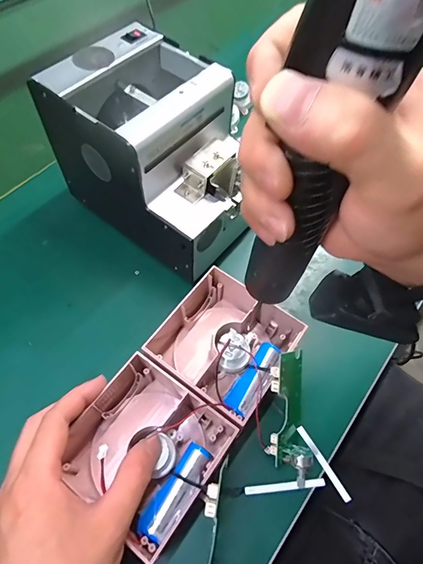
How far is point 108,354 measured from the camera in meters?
0.366

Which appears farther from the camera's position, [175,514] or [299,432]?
[299,432]

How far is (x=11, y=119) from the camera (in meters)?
0.461

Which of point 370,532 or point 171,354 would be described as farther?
point 370,532

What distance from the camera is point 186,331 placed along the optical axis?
34.8cm

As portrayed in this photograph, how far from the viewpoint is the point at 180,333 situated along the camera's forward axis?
0.346 meters

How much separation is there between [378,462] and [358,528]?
0.076m

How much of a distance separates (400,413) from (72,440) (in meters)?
0.388

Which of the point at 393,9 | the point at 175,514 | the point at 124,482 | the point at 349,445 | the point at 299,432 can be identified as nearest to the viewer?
the point at 393,9

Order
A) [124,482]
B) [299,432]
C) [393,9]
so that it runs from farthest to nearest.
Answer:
[299,432] > [124,482] > [393,9]

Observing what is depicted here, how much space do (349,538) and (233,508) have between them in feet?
0.646

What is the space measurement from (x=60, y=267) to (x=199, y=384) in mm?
200

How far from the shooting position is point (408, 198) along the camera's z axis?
0.131 meters

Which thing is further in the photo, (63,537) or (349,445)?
(349,445)

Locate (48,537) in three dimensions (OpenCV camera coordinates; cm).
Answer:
(-8.7, 13.7, 19.8)

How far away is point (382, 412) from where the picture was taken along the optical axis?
46.5cm

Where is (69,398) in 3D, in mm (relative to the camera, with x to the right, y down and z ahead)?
(-99, 81, 257)

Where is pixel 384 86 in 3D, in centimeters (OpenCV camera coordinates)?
(5.5, -6.2, 11.7)

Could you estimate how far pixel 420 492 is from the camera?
0.410m

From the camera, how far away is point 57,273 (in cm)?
38.6

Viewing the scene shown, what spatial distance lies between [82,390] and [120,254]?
0.168m

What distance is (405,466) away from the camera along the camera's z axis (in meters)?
0.427
